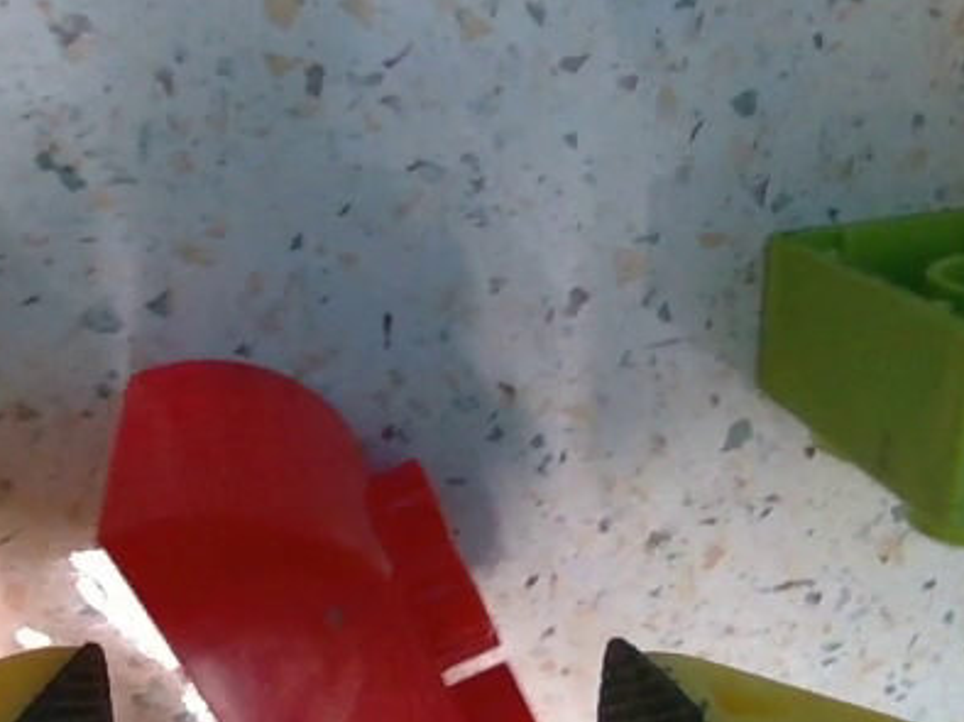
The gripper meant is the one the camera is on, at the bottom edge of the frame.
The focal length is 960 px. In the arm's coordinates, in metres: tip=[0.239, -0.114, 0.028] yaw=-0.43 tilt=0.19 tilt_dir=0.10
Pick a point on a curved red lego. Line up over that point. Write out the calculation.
Curved red lego: pixel (297, 620)
Spot straight below the gripper: (355, 698)
Offset right in the image ≈ -0.007 m
Offset up in the image ≈ 0.017 m
Image right, in the arm's axes = (cos(yaw), sin(yaw)) = (cos(-0.43), sin(-0.43)) = (0.909, -0.417)
Image up, in the arm's axes = (-sin(yaw), cos(yaw)) = (0.417, 0.909)
Move = offset right * image right + offset up * image up = -0.007 * (0.909, -0.417) + 0.017 * (0.417, 0.909) = (0.001, 0.018) m
New position = tip + move = (0.239, -0.114) + (0.001, 0.018) = (0.240, -0.096) m
Distance to move = sqrt(0.001^2 + 0.018^2) = 0.018 m
Lined up to begin with (within 0.02 m)? 0.018 < 0.02, so yes
